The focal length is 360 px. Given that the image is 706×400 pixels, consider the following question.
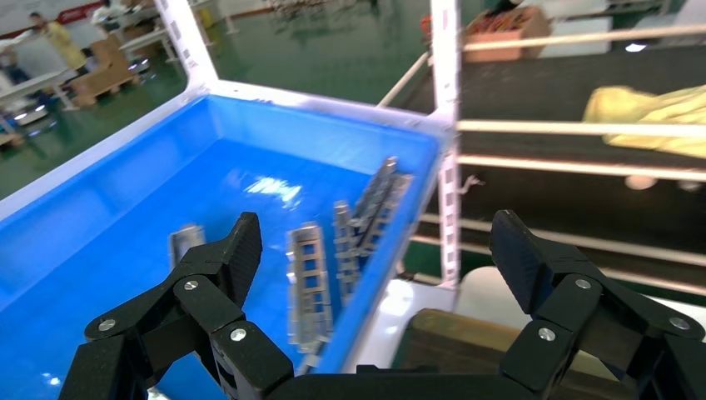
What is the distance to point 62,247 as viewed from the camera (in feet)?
1.286

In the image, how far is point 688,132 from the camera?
831mm

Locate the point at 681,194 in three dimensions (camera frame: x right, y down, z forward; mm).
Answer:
(1154, -35, 1265)

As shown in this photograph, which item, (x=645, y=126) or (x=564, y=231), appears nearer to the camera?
(x=645, y=126)

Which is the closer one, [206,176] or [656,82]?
[206,176]

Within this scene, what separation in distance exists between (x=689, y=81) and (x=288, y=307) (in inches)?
53.71

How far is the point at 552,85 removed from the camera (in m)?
1.226

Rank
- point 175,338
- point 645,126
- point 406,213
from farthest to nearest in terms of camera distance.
point 645,126 → point 406,213 → point 175,338

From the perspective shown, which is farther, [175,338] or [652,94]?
[652,94]

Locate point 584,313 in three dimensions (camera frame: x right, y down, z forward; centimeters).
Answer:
(5.9, 2.8, 9.2)

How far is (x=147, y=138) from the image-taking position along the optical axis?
46.3 cm

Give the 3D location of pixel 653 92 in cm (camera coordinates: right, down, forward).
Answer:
(87.8, -32.7, 105.3)

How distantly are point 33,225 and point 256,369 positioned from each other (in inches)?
16.51

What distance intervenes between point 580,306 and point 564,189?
147.9cm

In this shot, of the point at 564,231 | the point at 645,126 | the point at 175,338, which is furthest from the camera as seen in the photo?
the point at 564,231

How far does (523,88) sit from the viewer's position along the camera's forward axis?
1.253 meters

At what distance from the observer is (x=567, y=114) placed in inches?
41.97

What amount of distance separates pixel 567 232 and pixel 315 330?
1.174 meters

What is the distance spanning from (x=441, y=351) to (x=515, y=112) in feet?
2.831

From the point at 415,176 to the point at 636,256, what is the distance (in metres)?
1.111

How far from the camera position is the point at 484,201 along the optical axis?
4.592 ft

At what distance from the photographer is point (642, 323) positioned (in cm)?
9.2

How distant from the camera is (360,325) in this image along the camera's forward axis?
0.843ft
